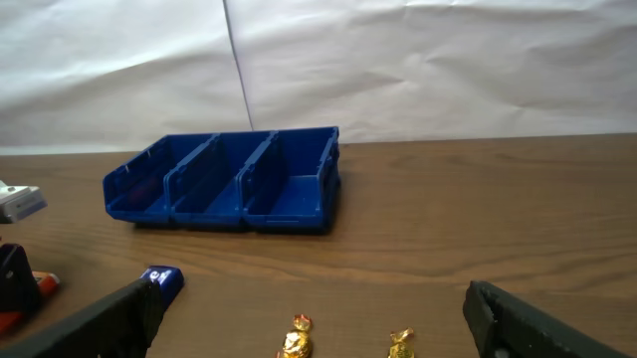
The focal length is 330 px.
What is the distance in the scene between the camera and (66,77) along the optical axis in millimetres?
667

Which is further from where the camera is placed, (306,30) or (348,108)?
(348,108)

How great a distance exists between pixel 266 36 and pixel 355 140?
236mm

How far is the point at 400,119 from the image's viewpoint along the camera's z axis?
56.6cm

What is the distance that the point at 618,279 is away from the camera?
0.285 m

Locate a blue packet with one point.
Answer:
(163, 278)

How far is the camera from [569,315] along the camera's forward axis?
26.2cm

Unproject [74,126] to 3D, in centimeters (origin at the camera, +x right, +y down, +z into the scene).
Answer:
(-54.7, -12.5, 72.9)

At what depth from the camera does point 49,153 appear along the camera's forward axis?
0.787 metres

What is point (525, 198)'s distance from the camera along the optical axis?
15.84 inches

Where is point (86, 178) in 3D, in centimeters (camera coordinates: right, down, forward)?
(-45.5, -0.7, 63.8)

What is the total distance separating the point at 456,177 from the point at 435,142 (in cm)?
12.2

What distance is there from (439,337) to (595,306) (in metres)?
0.133

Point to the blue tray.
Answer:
[229, 179]

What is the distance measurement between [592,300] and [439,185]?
215 millimetres

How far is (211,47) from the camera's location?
22.36 inches

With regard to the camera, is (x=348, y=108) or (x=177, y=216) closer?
(x=177, y=216)

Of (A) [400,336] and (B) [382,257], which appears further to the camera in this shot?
(B) [382,257]

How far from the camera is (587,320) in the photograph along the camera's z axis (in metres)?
0.257
